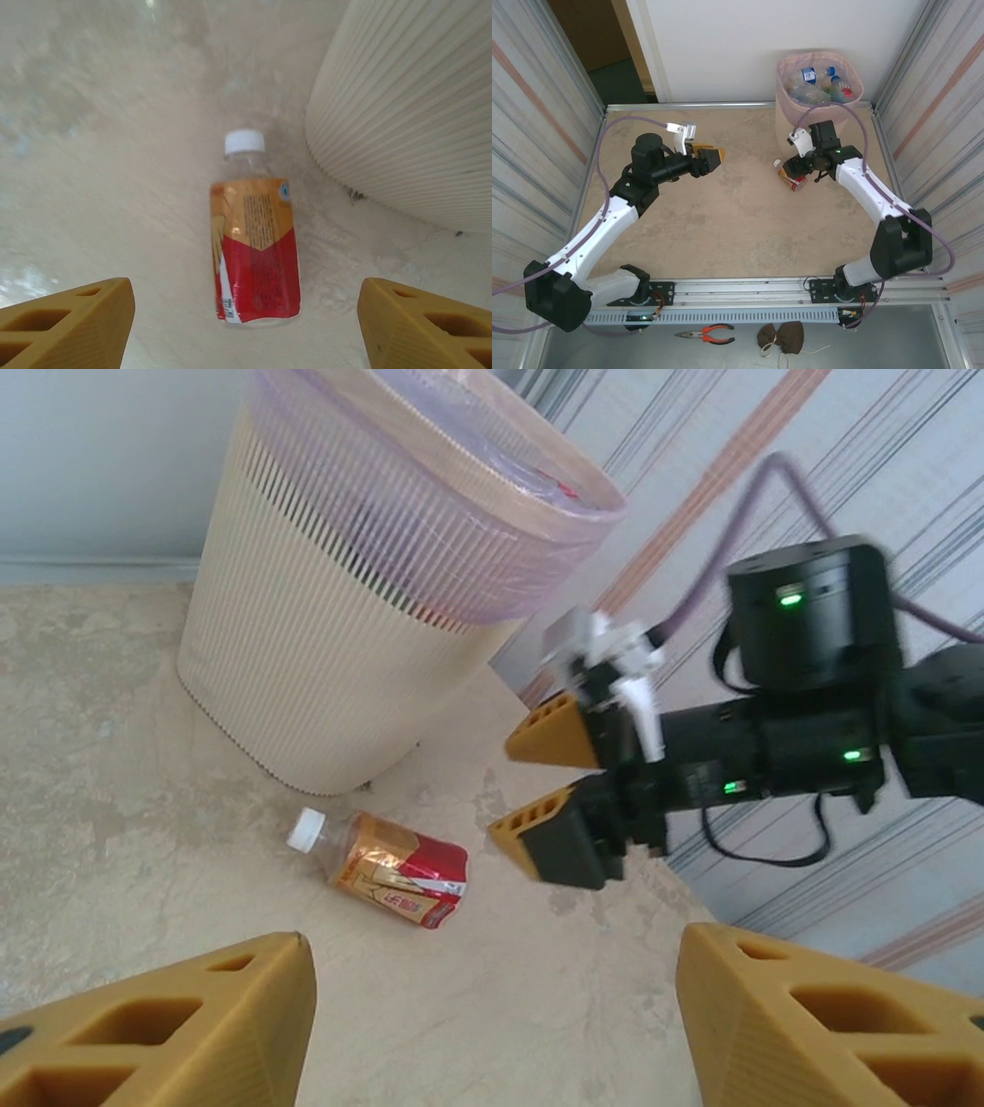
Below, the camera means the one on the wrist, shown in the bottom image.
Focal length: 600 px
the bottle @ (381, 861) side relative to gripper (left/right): Left
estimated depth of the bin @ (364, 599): 374 millimeters
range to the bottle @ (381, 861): 422 millimeters
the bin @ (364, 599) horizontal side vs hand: Left
